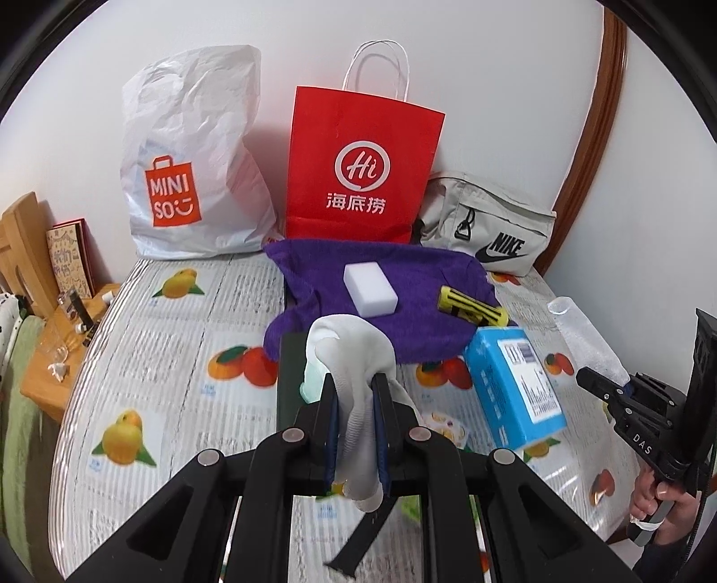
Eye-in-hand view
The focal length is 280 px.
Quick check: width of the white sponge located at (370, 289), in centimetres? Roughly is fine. 6 centimetres.
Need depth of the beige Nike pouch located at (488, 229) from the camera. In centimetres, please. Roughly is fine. 47 centimetres.
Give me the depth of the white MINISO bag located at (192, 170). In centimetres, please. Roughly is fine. 27 centimetres.
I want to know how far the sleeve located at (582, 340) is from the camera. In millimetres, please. 184 millimetres.
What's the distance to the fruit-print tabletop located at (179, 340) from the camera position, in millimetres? 289 millimetres.
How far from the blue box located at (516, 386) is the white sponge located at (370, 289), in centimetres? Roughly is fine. 22 centimetres.
